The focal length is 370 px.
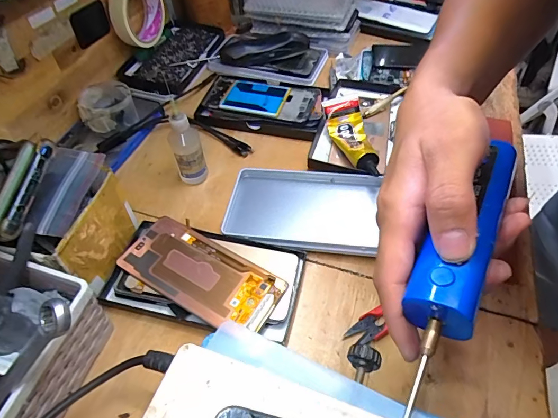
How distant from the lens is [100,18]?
51.2cm

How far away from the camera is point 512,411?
0.293 metres

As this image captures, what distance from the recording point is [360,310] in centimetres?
35.0

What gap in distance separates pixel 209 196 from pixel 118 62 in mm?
255

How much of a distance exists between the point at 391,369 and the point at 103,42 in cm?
52.0

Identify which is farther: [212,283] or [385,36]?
[385,36]

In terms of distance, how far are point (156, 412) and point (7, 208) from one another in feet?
0.584

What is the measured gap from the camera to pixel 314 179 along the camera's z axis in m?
0.443

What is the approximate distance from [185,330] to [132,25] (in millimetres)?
454

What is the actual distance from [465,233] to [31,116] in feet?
1.521

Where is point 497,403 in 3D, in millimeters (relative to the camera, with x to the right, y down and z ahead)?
(175, 156, 297)

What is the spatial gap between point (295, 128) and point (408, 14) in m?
0.350

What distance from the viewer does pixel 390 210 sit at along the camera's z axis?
213mm

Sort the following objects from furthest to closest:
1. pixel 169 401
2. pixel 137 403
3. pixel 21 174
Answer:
pixel 137 403 > pixel 21 174 > pixel 169 401

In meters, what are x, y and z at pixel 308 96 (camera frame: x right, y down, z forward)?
(0.042, -0.157, 0.520)

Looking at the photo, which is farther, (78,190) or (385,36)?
(385,36)

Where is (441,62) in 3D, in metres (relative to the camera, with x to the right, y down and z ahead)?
(0.114, -0.103, 0.262)

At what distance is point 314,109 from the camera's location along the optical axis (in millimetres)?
510

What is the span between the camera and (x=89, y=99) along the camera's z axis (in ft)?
1.629

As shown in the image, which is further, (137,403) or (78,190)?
(78,190)

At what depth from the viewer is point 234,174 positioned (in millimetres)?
464

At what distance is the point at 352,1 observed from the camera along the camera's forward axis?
0.622m

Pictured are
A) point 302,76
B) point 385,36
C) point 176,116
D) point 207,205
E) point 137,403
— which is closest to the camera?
point 137,403
